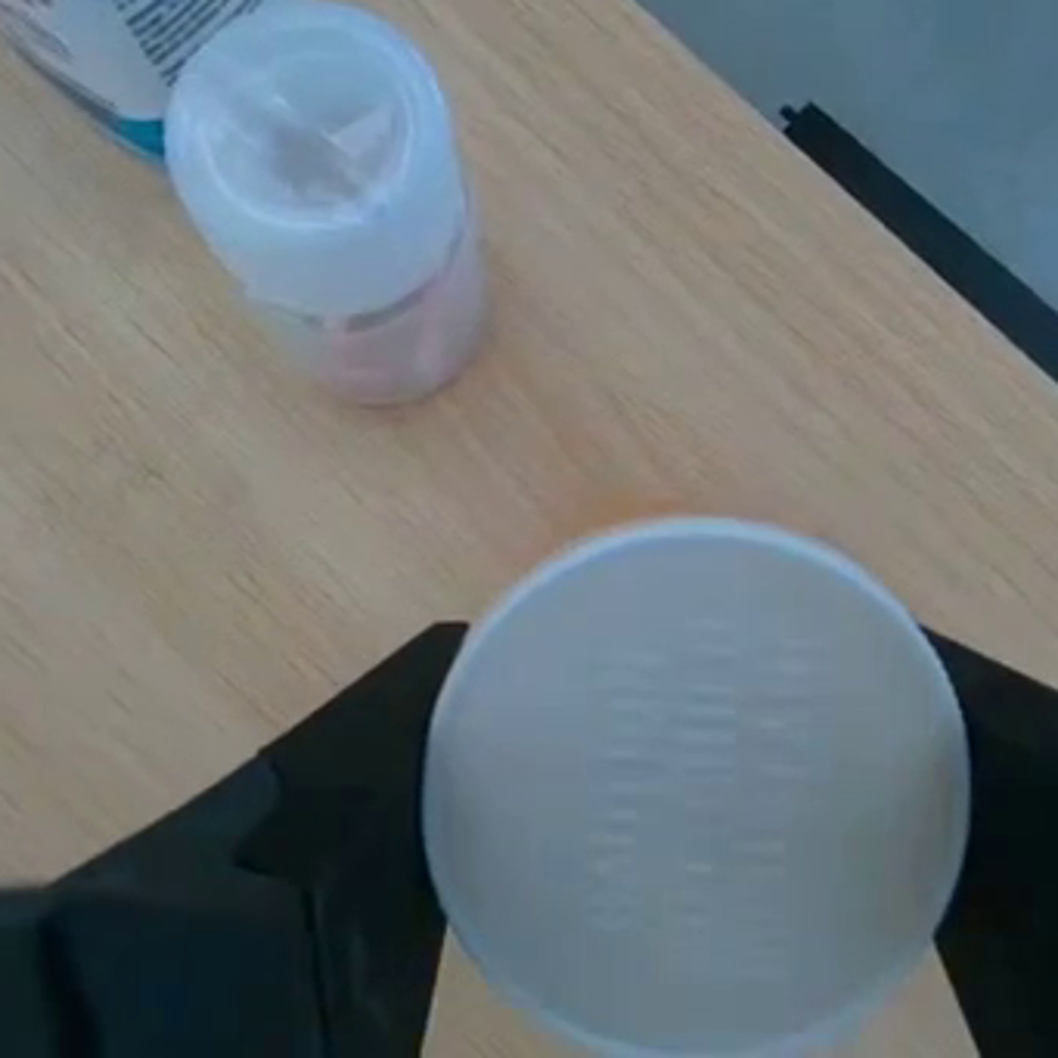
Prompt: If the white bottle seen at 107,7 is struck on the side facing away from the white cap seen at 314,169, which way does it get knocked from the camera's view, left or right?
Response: right

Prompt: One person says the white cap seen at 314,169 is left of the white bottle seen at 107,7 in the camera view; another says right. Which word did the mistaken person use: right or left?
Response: left

